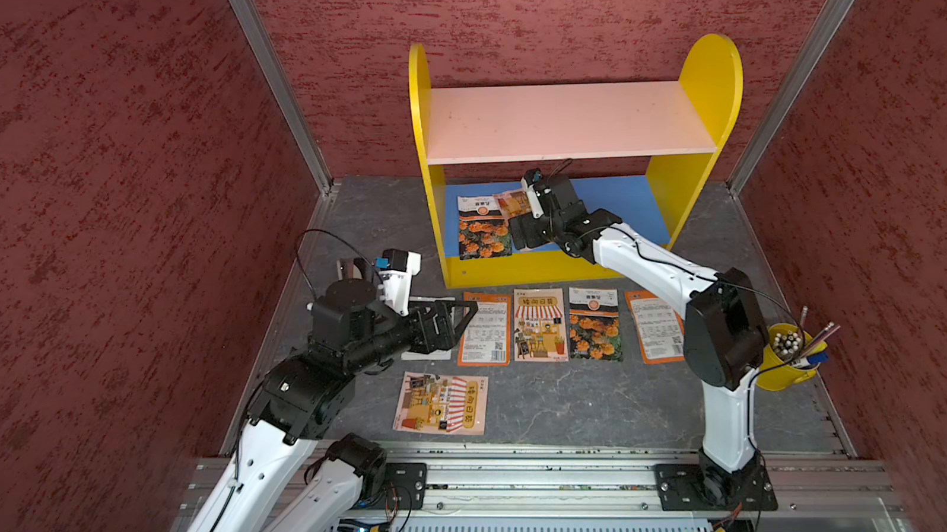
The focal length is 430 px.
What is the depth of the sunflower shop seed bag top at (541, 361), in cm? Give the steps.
Opposite edges: (514, 361), (568, 361)
Actual size ≈ 11.3 cm
Size in the image = 568 - 514 = 54 px
Distance = focal length * actual size / size in the image = 430 * 11.3 / 54 = 90.0 cm
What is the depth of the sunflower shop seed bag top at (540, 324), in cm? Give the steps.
Opposite edges: (514, 325), (566, 324)
Actual size ≈ 11.6 cm
Size in the image = sqrt((566 - 514)^2 + (325 - 324)^2) = 52 px
Distance = focal length * actual size / size in the image = 430 * 11.6 / 52 = 95.9 cm
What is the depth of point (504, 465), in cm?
79.0
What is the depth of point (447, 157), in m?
0.70
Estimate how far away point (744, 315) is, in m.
0.53
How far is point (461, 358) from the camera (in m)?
0.91
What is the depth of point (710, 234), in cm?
112.6
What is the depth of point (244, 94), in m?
0.90
